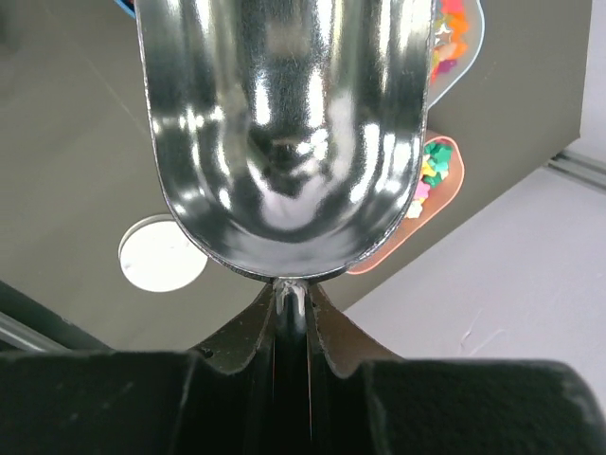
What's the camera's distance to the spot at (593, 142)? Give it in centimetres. 57.4 cm
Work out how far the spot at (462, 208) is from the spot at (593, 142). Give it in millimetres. 242 mm
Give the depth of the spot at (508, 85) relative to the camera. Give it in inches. 18.3 in
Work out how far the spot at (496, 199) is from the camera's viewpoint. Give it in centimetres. 63.5 cm
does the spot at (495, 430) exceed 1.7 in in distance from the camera no
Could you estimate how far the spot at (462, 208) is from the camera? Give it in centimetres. 55.0 cm
